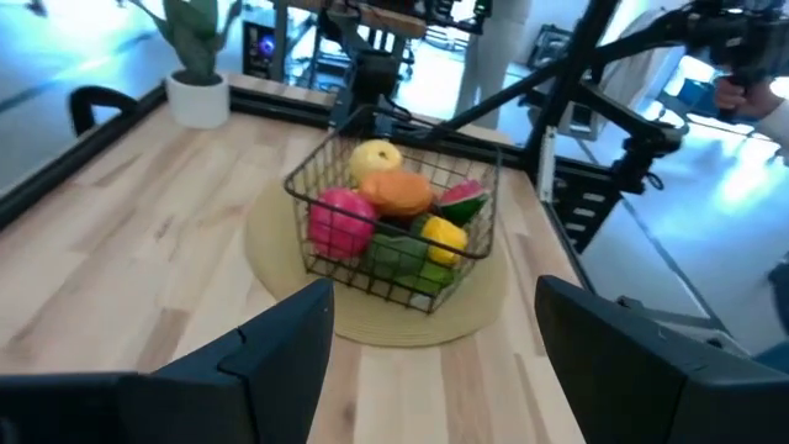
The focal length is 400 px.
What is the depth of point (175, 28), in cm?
59.1
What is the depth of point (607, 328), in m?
0.075
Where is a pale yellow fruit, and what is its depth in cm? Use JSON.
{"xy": [376, 156], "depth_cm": 55.0}
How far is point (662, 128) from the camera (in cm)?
81.0
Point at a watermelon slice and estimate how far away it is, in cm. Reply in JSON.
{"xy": [461, 201], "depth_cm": 51.1}
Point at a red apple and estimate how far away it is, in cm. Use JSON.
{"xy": [338, 232], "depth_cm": 43.7}
